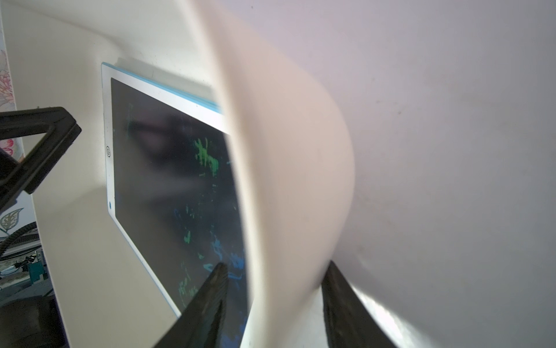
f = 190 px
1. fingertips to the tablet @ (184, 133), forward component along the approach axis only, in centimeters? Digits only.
7.2
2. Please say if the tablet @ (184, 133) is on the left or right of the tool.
left
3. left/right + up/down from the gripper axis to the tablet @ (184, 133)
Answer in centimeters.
left by 6.4; up by 4.6
